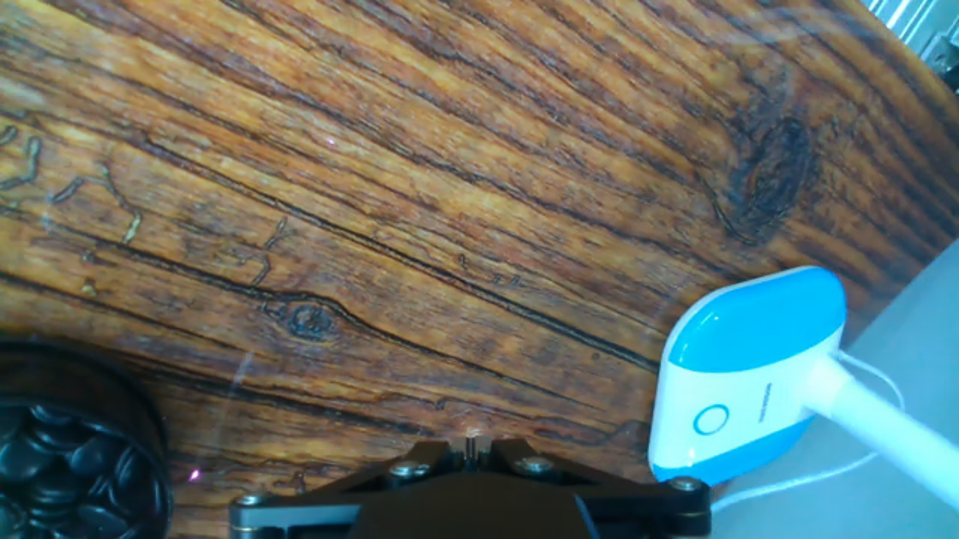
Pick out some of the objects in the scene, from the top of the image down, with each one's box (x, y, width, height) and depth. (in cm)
blue and white lamp: [649, 267, 310, 241], 45.8 cm
black round container: [0, 341, 172, 198], 26.8 cm

